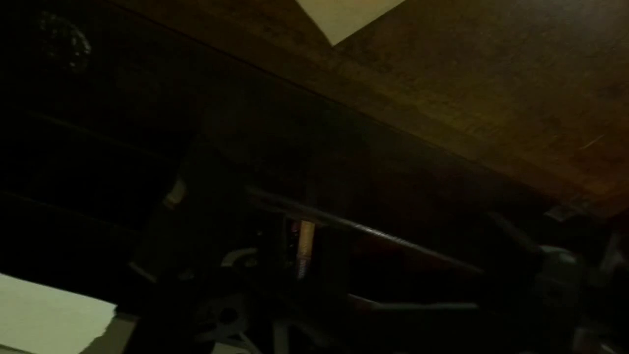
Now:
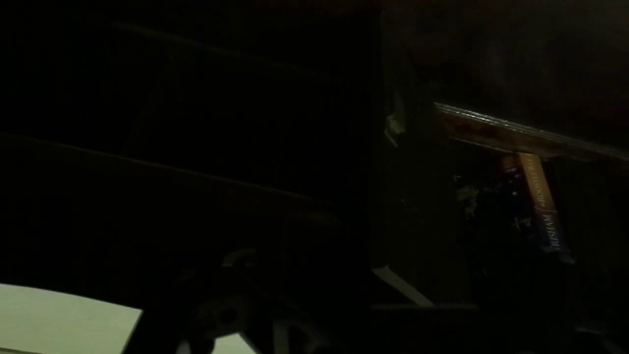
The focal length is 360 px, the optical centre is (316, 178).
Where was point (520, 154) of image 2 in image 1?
[302, 221]
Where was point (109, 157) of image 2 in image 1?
[14, 196]
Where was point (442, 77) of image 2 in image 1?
[244, 170]
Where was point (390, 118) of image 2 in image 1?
[169, 195]
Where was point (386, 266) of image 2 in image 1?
[131, 262]
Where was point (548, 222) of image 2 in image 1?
[302, 264]
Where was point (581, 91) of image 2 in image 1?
[324, 188]
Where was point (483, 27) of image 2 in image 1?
[257, 148]
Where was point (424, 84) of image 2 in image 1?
[234, 173]
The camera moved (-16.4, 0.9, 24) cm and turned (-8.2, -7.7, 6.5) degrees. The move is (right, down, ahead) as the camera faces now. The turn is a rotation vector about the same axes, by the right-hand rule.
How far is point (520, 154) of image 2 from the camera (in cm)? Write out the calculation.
In image 1: (302, 221)
Lens distortion: small
With the camera's turn undone = (302, 221) rotated by (8.2, 7.7, -6.5) degrees = (352, 168)
Shift in x = 352 − 520 = -168 px
Pixels from centre = 352 − 316 = 36 px
Depth = (focal length × move right − pixels from centre × move ahead) / shift = (360 × (-16.4) − 36 × 24) / (-168) = (-5904 − 864) / (-168) = -6768 / (-168) = 40.3 cm
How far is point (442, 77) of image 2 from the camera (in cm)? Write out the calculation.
In image 1: (244, 170)
Lens distortion: small
With the camera's turn undone = (244, 170) rotated by (8.2, 7.7, -6.5) degrees = (289, 124)
Shift in x = 289 − 442 = -153 px
Pixels from centre = 289 − 316 = -27 px
Depth = (focal length × move right − pixels from centre × move ahead) / shift = (360 × (-16.4) − (-27) × 24) / (-153) = (-5904 − (-648)) / (-153) = -5256 / (-153) = 34.4 cm
